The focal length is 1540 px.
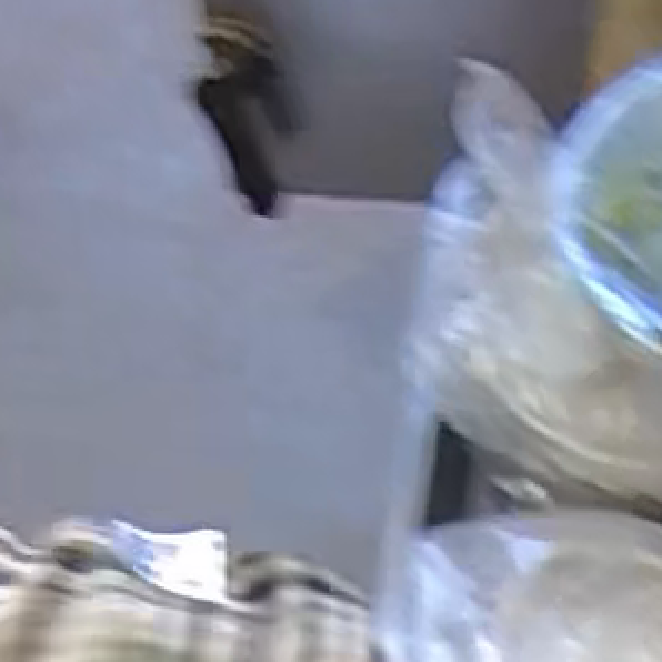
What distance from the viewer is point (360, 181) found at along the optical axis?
149.6cm

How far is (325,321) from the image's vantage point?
1.771 metres

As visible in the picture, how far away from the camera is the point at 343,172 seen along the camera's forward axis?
1.487m

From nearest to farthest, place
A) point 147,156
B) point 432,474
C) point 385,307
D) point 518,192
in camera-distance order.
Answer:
point 518,192, point 432,474, point 385,307, point 147,156

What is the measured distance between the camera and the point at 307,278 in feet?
5.846

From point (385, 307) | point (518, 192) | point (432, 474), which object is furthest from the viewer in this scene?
point (385, 307)

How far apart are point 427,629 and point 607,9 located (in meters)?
0.631

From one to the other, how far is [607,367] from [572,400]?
0.018 metres

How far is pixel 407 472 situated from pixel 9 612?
0.296 metres

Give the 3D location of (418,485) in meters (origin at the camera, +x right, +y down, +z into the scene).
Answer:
(0.037, 0.066, 0.655)

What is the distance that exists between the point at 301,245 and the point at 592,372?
1216 millimetres

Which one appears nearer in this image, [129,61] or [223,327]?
[223,327]

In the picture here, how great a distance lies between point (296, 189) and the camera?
1528 mm

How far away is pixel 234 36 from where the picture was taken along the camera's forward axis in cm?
141.4

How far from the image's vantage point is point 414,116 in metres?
1.420

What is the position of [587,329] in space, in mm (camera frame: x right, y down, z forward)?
(93, -1, 557)

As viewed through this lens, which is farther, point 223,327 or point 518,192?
point 223,327

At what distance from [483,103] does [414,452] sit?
14.8 cm

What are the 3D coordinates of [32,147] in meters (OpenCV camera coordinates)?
(-0.377, -0.231, 2.014)

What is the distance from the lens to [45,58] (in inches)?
81.31

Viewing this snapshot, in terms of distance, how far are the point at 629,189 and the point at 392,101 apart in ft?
2.851

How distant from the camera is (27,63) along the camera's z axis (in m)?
2.062

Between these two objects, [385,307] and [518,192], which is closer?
[518,192]
